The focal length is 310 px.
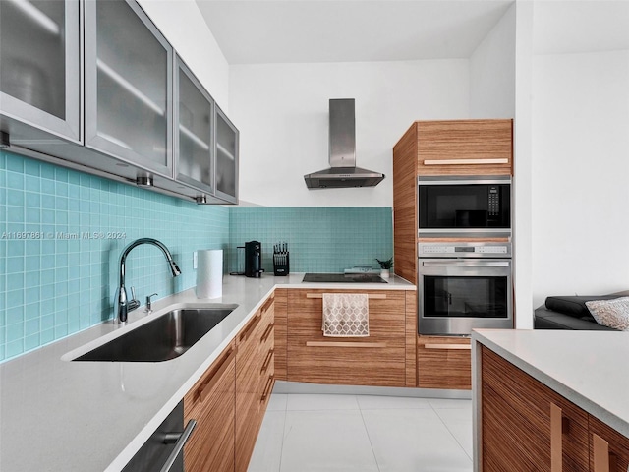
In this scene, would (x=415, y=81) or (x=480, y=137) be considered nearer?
(x=480, y=137)

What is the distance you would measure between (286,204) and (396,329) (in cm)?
155

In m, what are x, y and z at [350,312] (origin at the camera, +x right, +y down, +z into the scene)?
(0.28, 0.59, 2.36)

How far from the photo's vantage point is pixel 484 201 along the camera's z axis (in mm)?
2299

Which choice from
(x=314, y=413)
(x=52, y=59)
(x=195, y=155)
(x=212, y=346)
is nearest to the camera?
(x=52, y=59)

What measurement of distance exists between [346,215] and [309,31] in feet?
5.28

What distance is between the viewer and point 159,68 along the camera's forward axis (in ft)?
3.91

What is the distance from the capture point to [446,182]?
2303mm

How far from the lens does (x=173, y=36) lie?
1.80m

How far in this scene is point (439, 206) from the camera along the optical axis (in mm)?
2326

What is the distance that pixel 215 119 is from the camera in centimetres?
186

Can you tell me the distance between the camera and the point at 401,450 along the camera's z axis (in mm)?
1804

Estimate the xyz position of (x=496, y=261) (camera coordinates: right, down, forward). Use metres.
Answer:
(1.36, 0.19, 2.28)

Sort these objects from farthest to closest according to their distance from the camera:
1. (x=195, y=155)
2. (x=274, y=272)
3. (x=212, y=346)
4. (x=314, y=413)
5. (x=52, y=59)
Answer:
(x=274, y=272)
(x=314, y=413)
(x=195, y=155)
(x=212, y=346)
(x=52, y=59)

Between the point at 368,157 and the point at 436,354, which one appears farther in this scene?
the point at 368,157

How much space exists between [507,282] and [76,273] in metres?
2.59

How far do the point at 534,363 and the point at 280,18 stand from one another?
267cm

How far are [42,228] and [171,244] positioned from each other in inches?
36.6

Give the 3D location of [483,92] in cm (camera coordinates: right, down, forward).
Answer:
(149, -127, 271)

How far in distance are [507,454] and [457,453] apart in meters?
1.01

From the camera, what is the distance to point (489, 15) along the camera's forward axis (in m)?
2.38

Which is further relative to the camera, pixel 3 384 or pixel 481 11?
pixel 481 11

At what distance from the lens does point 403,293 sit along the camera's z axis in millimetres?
2383
